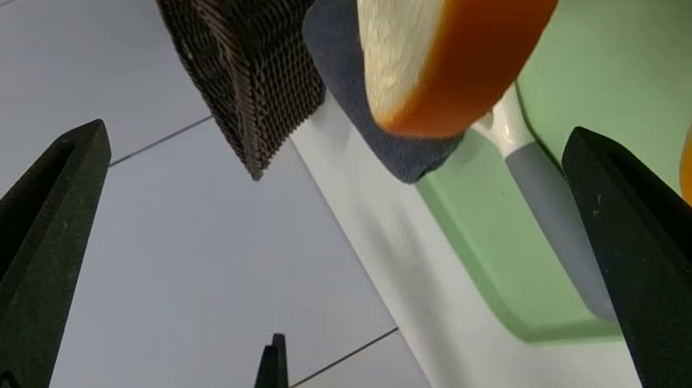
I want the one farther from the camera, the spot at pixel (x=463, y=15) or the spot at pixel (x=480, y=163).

spot at pixel (x=480, y=163)

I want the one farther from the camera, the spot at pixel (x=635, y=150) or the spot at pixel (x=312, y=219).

spot at pixel (x=312, y=219)

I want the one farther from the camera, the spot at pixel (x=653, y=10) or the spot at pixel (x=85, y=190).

spot at pixel (x=653, y=10)

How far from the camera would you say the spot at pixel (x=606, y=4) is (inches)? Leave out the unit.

8.2

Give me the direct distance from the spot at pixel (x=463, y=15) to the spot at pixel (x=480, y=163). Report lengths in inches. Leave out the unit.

9.8

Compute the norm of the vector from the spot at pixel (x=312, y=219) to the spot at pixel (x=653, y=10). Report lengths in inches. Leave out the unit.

27.2

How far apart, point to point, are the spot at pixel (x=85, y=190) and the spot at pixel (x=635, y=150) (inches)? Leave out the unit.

7.9

